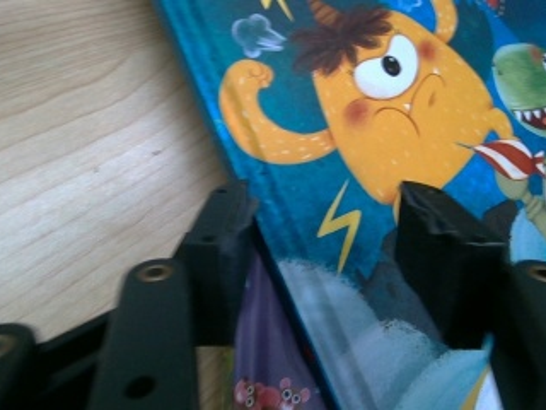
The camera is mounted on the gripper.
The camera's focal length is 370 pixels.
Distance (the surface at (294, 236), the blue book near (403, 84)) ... 8.9 cm
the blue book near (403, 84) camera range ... 15.5 cm
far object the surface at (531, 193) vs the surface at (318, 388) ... the surface at (531, 193)
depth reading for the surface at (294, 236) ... 11.1 cm
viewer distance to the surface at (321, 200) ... 12.1 cm
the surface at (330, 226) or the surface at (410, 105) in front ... the surface at (330, 226)
